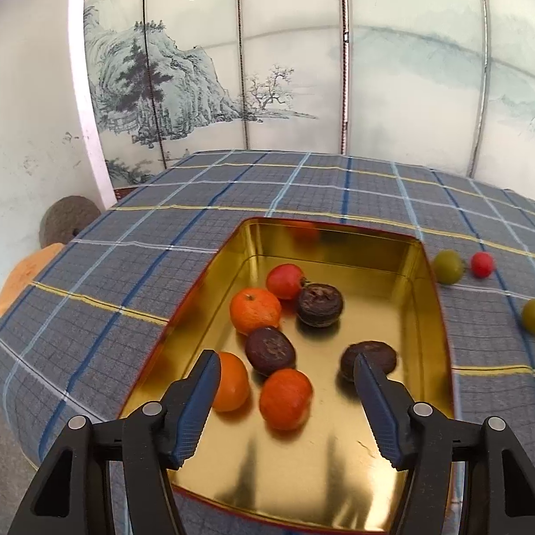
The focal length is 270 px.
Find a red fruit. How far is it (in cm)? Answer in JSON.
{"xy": [285, 279], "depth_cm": 22.9}
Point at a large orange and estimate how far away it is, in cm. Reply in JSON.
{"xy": [254, 309], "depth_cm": 19.7}
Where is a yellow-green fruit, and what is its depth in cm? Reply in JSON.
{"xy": [447, 265], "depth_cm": 23.8}
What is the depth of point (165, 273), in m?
0.281
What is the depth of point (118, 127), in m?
1.130
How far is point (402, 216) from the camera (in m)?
0.364
